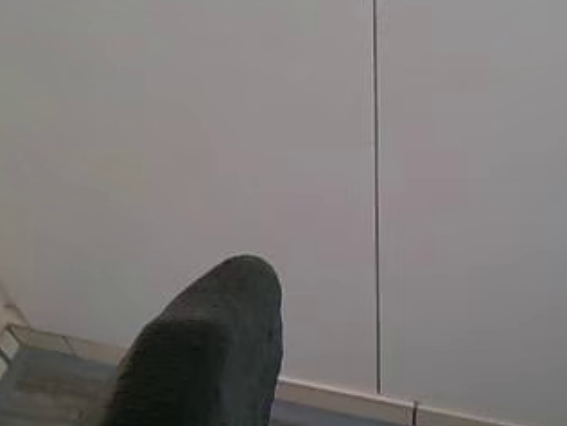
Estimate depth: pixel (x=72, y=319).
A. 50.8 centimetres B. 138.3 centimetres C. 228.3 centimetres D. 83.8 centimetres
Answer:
D
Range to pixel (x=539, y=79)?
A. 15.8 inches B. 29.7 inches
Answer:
A
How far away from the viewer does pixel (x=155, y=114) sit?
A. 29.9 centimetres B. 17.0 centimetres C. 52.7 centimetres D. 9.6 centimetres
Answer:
C
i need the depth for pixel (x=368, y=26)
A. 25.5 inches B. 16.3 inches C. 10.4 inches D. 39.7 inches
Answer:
B
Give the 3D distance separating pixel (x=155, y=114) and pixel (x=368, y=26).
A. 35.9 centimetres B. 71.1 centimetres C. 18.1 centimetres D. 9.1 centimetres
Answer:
C
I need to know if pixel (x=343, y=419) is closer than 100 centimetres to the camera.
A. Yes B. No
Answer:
A
